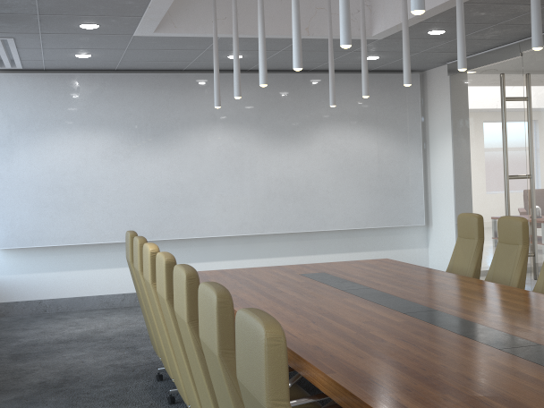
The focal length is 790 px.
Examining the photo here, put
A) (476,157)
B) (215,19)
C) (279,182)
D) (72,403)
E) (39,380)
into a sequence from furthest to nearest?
(279,182) > (476,157) > (215,19) > (39,380) > (72,403)

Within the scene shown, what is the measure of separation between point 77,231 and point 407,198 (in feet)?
17.0

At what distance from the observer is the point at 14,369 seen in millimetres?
8147

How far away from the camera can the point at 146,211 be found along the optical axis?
11.7m

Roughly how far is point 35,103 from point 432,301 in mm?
7361

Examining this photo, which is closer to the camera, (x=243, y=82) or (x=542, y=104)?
(x=542, y=104)

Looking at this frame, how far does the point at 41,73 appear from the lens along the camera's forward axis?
1128 cm

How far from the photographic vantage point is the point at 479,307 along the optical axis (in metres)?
5.57

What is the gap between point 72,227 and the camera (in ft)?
37.6

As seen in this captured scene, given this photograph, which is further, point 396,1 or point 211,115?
point 211,115

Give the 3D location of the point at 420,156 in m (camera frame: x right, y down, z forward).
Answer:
(2.41, -0.78, 12.85)

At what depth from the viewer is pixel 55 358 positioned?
339 inches

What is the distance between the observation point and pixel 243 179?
39.7ft

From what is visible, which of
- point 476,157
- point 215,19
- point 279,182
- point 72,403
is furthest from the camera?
point 279,182

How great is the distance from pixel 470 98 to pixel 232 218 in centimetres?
396

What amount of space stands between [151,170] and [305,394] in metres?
7.05

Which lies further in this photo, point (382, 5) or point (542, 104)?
point (542, 104)

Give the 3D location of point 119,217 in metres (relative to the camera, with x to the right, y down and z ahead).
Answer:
(-2.22, 0.20, 11.62)

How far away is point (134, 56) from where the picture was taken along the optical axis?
10.4m

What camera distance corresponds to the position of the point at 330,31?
8912 mm

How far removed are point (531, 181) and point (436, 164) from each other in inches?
106

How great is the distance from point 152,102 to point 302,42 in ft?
9.70

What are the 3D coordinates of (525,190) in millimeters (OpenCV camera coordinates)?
(3295, -181, 10255)
